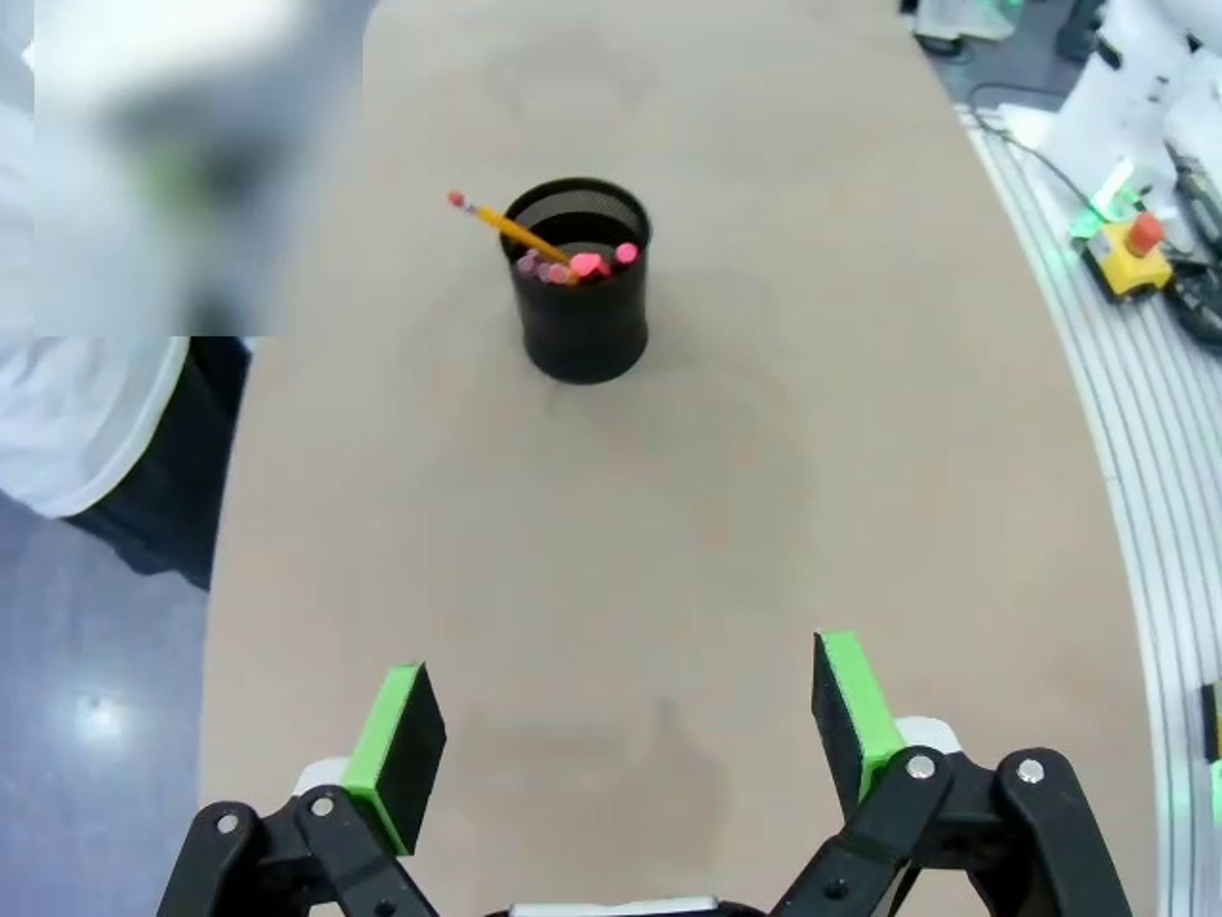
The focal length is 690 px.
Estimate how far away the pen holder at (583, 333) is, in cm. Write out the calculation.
True size: about 12.5 cm
Edges: (575, 178), (575, 383)
Size in pixels = 383 - 178 = 205 px
Depth = focal length * true size / size in pixels = 690 * 12.5 / 205 = 42.1 cm
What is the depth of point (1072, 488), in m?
0.398
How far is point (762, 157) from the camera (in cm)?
51.2
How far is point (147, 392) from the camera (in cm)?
53.1
